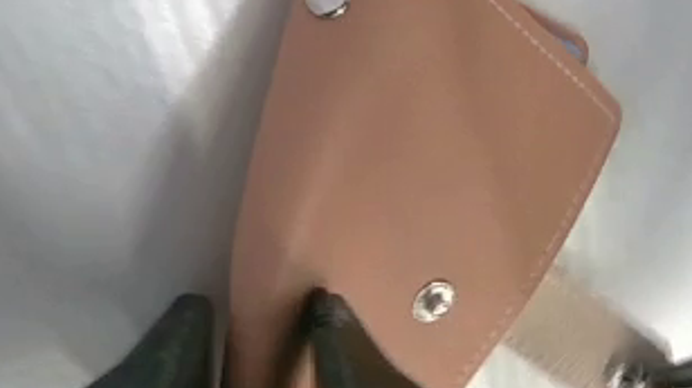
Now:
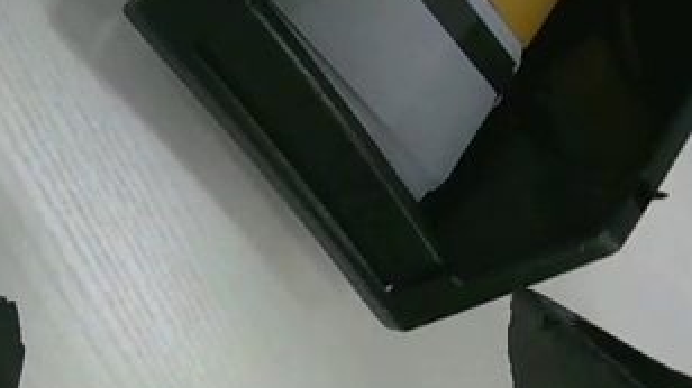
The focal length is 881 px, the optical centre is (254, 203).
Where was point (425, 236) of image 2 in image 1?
out of view
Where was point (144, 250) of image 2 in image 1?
out of view
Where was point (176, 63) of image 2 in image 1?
out of view
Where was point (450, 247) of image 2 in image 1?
out of view
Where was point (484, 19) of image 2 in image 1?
out of view
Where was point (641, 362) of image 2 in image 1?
on the gripper
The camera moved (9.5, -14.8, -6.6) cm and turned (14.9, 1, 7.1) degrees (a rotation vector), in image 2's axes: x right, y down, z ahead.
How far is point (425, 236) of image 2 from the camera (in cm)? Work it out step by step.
In image 1: out of view, so can't triangulate
Estimated depth: about 23.2 cm
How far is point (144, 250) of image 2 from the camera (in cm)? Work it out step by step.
In image 1: out of view, so can't triangulate
Estimated depth: about 23.5 cm
